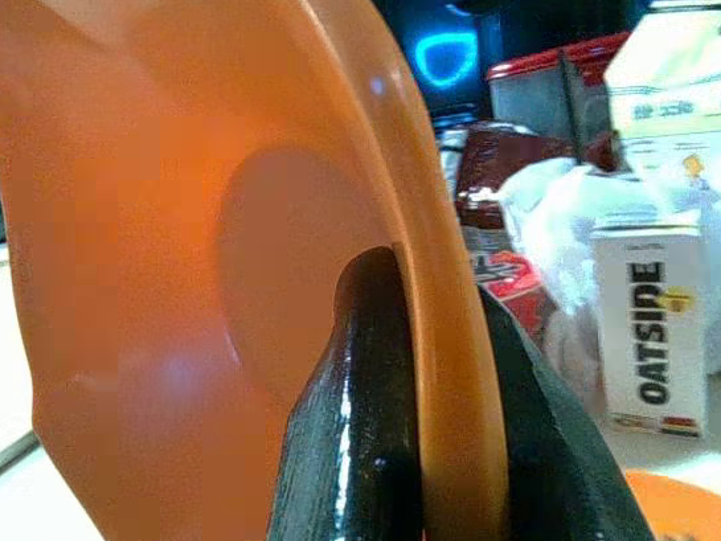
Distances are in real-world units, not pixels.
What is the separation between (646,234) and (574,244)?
36mm

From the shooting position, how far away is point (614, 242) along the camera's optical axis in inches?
9.93

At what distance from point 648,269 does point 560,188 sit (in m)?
0.058

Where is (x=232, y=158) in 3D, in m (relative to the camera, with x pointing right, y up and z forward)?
(-0.036, 0.031, 0.149)

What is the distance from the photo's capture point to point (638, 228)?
250mm

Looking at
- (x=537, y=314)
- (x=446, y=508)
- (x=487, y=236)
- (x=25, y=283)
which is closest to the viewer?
(x=446, y=508)

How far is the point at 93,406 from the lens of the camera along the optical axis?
0.193m

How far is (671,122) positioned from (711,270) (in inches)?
4.39

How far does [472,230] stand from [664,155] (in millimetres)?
140

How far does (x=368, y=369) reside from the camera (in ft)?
0.204

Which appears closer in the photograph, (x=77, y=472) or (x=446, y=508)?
(x=446, y=508)

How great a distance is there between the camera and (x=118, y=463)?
0.614 ft

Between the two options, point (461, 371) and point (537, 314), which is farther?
point (537, 314)

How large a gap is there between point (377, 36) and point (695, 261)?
0.768 ft

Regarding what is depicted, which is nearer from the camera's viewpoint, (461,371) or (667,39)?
(461,371)

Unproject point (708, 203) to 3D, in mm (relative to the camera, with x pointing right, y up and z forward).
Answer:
(175, 34, 263)

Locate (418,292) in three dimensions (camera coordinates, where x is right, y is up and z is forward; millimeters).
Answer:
(7, -3, 60)

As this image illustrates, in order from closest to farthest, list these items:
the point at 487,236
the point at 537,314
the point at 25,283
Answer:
the point at 25,283, the point at 537,314, the point at 487,236

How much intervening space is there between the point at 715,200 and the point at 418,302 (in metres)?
0.278

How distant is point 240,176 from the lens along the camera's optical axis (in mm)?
151

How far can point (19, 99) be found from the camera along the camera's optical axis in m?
0.161

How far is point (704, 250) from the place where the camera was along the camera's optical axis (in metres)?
0.242

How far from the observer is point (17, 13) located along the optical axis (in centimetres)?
14.2
